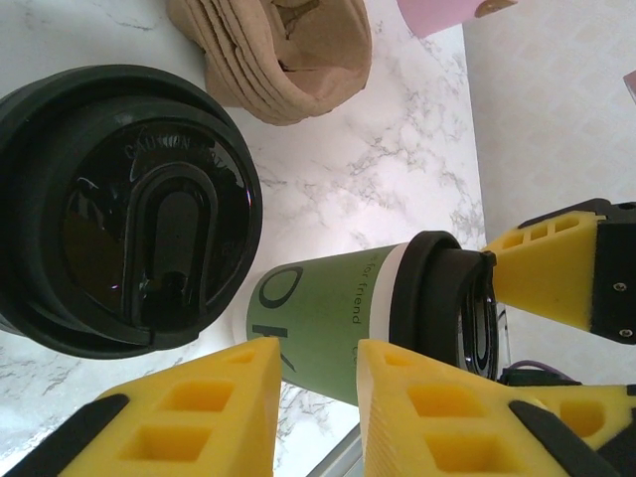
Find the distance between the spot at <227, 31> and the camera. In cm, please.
16.9 cm.
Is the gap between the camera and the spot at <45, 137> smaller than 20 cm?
Yes.
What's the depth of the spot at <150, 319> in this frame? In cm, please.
10.8 cm.
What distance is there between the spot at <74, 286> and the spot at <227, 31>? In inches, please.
5.0 in.
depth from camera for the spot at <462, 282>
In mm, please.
142 mm.
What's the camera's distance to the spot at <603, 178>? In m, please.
0.576 m.
